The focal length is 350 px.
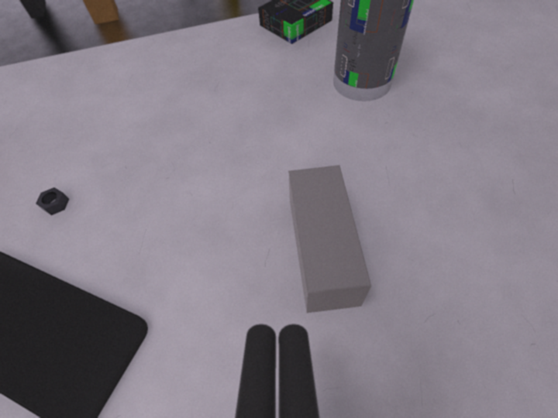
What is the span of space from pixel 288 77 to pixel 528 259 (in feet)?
0.894

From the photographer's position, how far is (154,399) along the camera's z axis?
0.211 meters

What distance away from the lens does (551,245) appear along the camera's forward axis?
0.251 meters

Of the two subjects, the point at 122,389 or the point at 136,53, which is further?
the point at 136,53

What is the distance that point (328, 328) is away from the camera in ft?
0.749

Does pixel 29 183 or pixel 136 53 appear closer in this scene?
pixel 29 183

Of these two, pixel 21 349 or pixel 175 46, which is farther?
pixel 175 46

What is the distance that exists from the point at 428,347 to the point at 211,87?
310 mm

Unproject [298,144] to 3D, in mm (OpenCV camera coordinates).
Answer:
(18, -59, 317)

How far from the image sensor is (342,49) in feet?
1.031

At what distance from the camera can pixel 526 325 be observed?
223mm

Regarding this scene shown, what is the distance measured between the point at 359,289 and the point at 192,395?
0.394ft

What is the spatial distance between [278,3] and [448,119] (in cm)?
24.0

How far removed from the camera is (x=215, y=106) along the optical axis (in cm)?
35.1

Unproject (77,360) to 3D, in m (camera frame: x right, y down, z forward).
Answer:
(-0.127, 0.095, 0.218)

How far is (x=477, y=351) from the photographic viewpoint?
216mm

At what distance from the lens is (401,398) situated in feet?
0.671

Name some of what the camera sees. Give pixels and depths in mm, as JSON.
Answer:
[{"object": "block", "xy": [327, 240], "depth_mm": 217}, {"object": "box", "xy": [294, 17], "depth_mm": 390}, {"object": "nut", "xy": [49, 198], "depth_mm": 293}, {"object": "phone", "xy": [60, 343], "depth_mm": 224}]
